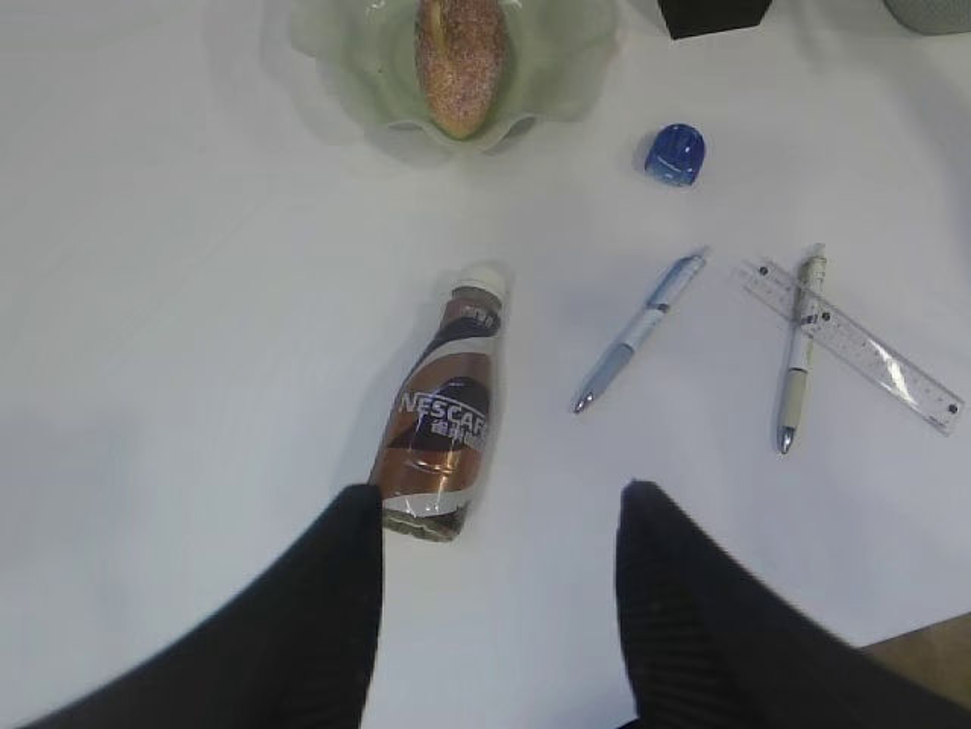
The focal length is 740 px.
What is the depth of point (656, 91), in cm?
55.0
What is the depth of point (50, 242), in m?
0.489
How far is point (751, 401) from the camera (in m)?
0.478
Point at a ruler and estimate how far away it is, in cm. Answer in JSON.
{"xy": [766, 280], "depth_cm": 50.3}
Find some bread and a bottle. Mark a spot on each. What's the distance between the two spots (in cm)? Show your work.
Bread: at (460, 34), depth ≈ 48.1 cm
Bottle: at (436, 433), depth ≈ 40.3 cm
Gap in the image plane ≈ 24.7 cm
Depth gap = 48.1 - 40.3 = 7.8 cm
Total distance = sqrt(gap in the image plane^2 + depth gap^2) = sqrt(24.7^2 + 7.8^2) = 25.9 cm
